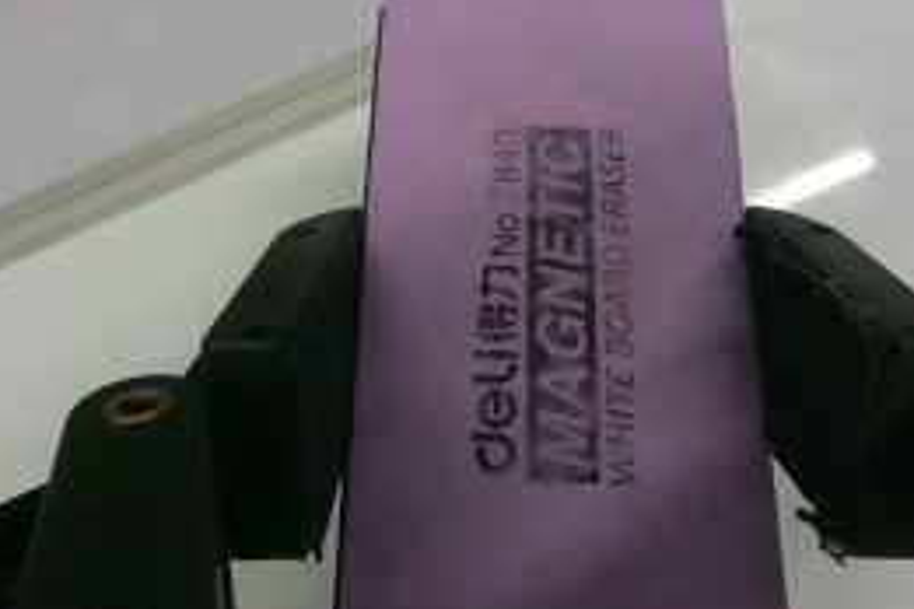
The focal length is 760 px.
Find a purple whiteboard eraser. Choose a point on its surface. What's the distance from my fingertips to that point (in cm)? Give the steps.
Where the fingertips would meet: at (544, 292), depth ~ 11.4 cm
Purple whiteboard eraser: at (558, 533), depth ~ 7.8 cm
Forward = object depth - fingertip depth = 7.8 - 11.4 = -3.6 cm
Right of the fingertips ~ -0.2 cm
Down from the fingertips ~ 2.2 cm
Distance = sqrt(forward**2 + right**2 + down**2) = sqrt((-3.6)**2 + (-0.2)**2 + 2.2**2) = 4.2 cm
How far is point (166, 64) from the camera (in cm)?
22.7
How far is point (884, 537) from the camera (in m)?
0.073
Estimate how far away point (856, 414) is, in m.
0.070
